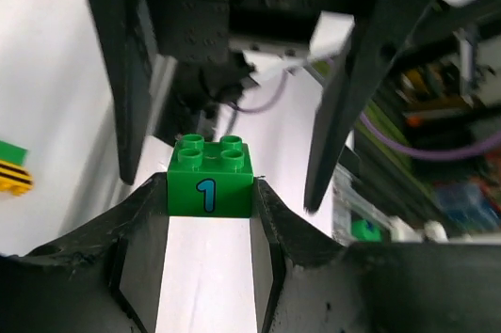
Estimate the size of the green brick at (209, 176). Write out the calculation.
Real size ≈ 3.2 cm
Endpoints: (167, 175), (252, 177)
Size in the image = √((252 - 167)² + (177 - 175)²) = 85 px
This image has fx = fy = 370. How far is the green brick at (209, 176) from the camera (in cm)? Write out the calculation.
Distance from the camera = focal length × real size / size in the image = 370 × 3.2 / 85 = 13.9 cm
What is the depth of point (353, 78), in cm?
15.2
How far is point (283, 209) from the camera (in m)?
0.10
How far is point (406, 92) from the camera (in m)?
4.36
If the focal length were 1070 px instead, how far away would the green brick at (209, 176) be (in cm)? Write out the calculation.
Distance from the camera = focal length × real size / size in the image = 1070 × 3.2 / 85 = 40.3 cm
